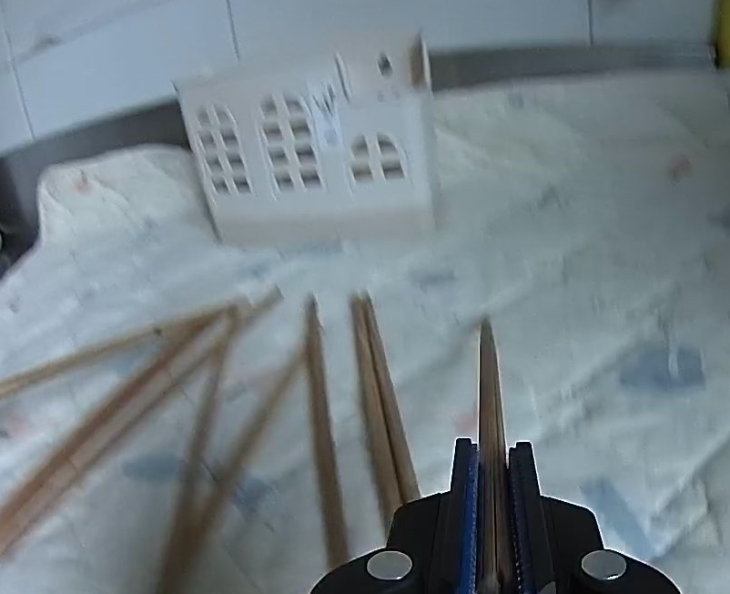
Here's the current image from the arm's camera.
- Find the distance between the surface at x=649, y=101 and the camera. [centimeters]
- It's 40.1 cm away.
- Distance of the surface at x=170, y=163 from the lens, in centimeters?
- 54.3 cm.
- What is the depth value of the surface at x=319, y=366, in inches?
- Estimated at 11.8 in.
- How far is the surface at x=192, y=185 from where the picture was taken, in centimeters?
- Roughly 55.1 cm from the viewpoint.
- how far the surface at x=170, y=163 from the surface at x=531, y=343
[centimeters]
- I get 42.1 cm.
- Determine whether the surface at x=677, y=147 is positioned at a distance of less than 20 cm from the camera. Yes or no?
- No.
